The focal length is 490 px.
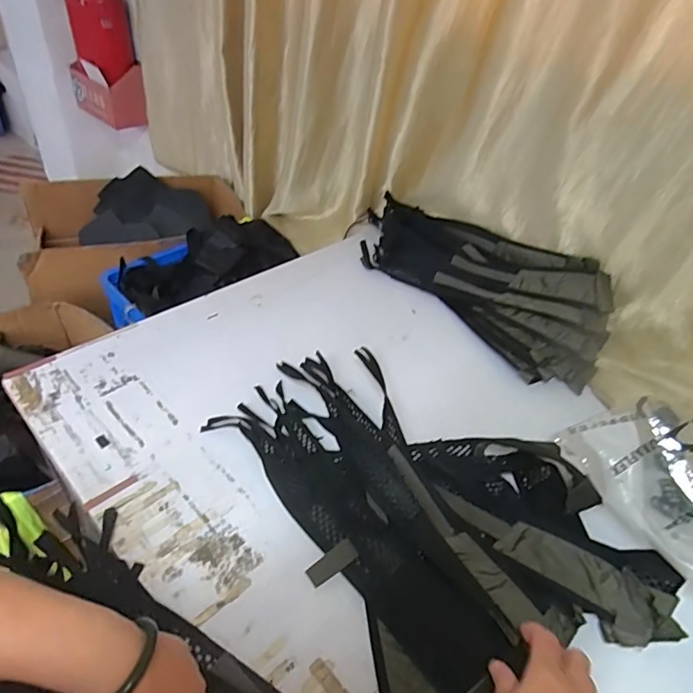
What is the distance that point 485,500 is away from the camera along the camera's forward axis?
58.2cm

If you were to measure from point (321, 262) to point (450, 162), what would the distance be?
33.6 cm

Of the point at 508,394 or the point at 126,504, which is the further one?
the point at 508,394

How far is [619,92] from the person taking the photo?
30.59 inches

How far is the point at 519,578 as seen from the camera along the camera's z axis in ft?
1.745

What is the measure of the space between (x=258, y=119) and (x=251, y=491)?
106.5 centimetres

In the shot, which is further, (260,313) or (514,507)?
(260,313)

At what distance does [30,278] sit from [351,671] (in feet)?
3.784

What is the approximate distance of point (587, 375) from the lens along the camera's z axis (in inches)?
31.46

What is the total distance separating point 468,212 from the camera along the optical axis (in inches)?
40.52

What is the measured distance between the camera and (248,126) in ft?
4.356

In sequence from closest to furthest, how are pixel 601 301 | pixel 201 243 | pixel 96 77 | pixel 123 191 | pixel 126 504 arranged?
1. pixel 126 504
2. pixel 601 301
3. pixel 201 243
4. pixel 123 191
5. pixel 96 77

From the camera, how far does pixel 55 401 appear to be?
26.18 inches

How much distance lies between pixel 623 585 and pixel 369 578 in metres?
0.256

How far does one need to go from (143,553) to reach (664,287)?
2.908ft

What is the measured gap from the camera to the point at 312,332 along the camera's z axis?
828 mm

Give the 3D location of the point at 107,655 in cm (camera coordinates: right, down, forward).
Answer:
(-16.3, 21.2, 33.5)

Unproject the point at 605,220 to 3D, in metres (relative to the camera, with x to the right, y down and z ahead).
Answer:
(0.459, -0.224, 0.870)

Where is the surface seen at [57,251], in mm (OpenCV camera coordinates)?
(-704, -231, 1192)

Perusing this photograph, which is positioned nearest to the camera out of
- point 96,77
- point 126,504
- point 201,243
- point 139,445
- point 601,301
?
point 126,504

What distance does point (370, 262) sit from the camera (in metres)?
0.982

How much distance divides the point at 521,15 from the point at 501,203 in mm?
312

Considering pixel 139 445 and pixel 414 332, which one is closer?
pixel 139 445
